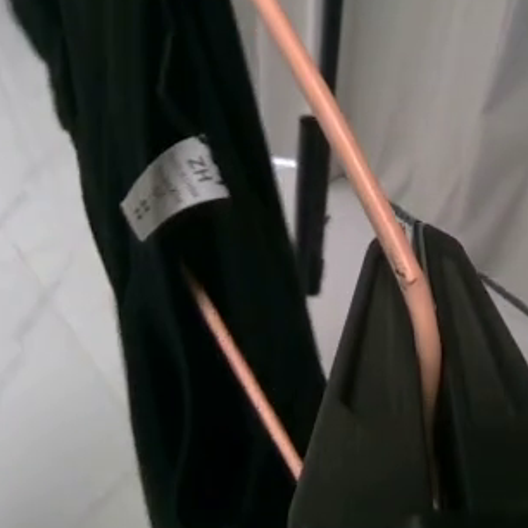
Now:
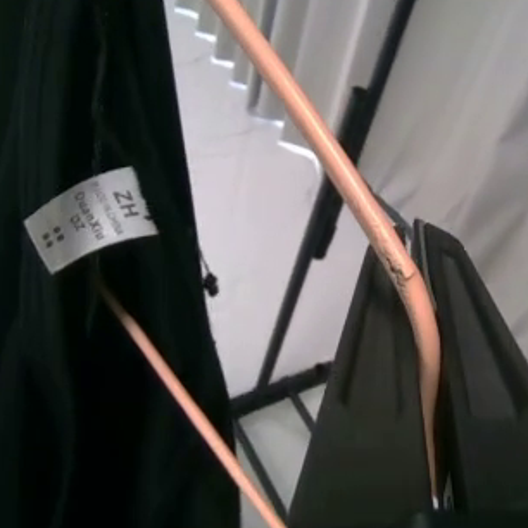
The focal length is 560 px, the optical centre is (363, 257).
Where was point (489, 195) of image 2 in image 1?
[485, 170]
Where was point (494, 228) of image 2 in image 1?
[499, 200]
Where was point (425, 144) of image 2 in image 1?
[408, 128]
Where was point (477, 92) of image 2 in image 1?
[449, 64]
